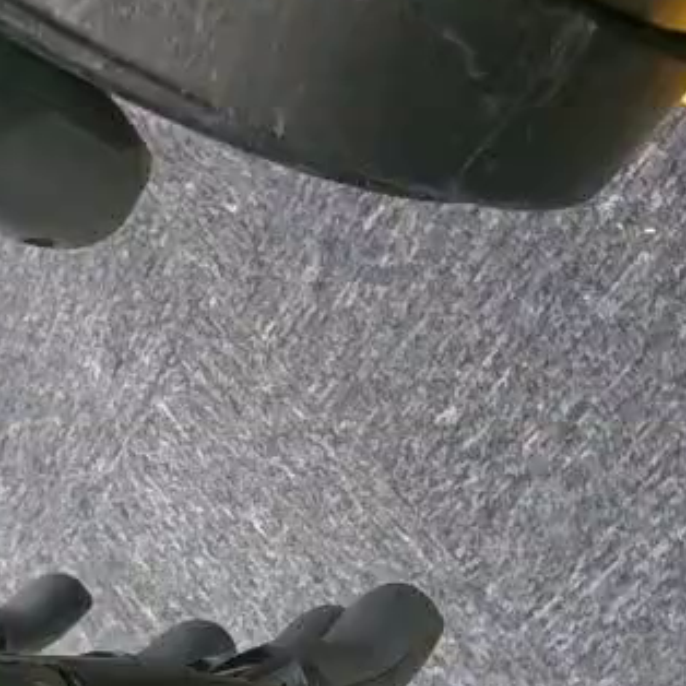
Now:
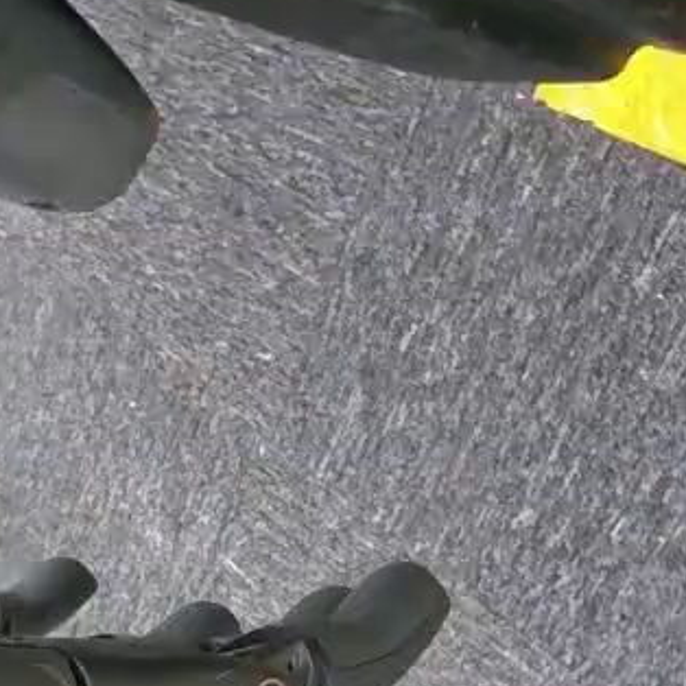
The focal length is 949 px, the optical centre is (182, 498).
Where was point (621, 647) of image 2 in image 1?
[509, 551]
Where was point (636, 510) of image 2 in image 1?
[551, 427]
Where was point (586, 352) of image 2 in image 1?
[539, 267]
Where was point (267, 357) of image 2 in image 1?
[233, 210]
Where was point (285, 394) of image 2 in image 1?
[244, 251]
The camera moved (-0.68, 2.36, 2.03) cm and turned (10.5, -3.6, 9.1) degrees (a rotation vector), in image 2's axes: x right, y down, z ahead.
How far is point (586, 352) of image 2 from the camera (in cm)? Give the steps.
Match in image 1: (539, 267)
Lens distortion: small
Corrected for the turn = (539, 267) rotated by (-10.5, 3.6, -9.1) degrees = (568, 384)
Parallax in y = 384 - 352 = 32 px
Pixels from centre = 384 - 498 = -114 px
Depth = (focal length · move down - pixels from centre · move ahead) / parallax = (949 · 2.36 - (-114) · 2.03) / 32 = (2239.64 - (-231.42)) / 32 = 2471.06 / 32 = 77.2 cm
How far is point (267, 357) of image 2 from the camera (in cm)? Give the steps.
Match in image 1: (233, 210)
Lens distortion: small
Corrected for the turn = (233, 210) rotated by (-10.5, 3.6, -9.1) degrees = (259, 382)
Parallax in y = 382 - 357 = 25 px
Pixels from centre = 382 - 498 = -116 px
Depth = (focal length · move down - pixels from centre · move ahead) / parallax = (949 · 2.36 - (-116) · 2.03) / 25 = (2239.64 - (-235.48)) / 25 = 2475.12 / 25 = 99.0 cm
